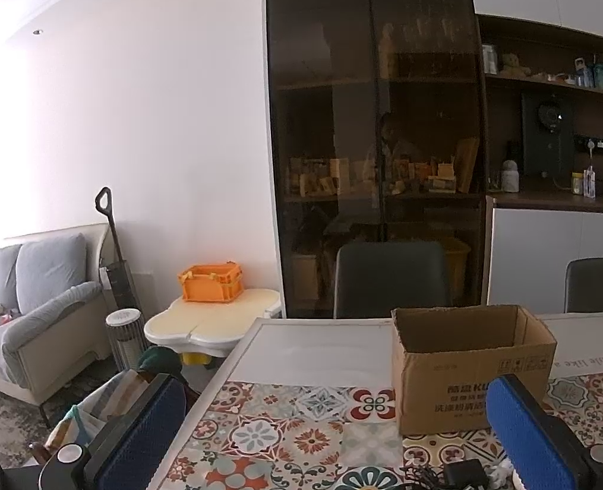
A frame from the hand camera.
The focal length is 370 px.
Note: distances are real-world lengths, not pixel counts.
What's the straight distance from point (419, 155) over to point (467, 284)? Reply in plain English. Best guess: 0.6 m.
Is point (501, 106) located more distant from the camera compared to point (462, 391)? Yes
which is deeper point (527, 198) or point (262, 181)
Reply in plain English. Point (262, 181), it's more distant.
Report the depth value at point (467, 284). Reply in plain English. It's roughly 1.5 m from the lens.
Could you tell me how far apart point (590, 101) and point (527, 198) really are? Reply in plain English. Straight line: 0.8 m.
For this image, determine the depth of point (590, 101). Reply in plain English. Around 1.3 m.
